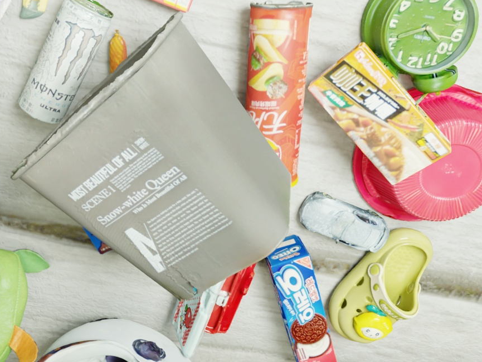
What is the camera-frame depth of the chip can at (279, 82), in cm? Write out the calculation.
Edges: (308, 3), (293, 186)
Physical span parallel to the image plane ≈ 21.5 cm
Span in the image = √((308 − 293)² + (186 − 3)²) = 184 px
Focal length ≈ 510 px
Distance from the camera = focal length × physical span ÷ span in the image = 510 × 21.5 ÷ 184 = 59.6 cm
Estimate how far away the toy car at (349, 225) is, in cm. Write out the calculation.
Edges: (300, 206), (387, 239)
Physical span parallel to the image plane ≈ 12.5 cm
Span in the image = √((387 − 300)² + (239 − 206)²) = 93 px
Distance from the camera = focal length × physical span ÷ span in the image = 510 × 12.5 ÷ 93 = 68.5 cm
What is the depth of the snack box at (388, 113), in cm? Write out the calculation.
Edges: (334, 64), (424, 168)
Physical span parallel to the image plane ≈ 15.6 cm
Span in the image = √((424 − 334)² + (168 − 64)²) = 138 px
Distance from the camera = focal length × physical span ÷ span in the image = 510 × 15.6 ÷ 138 = 57.7 cm
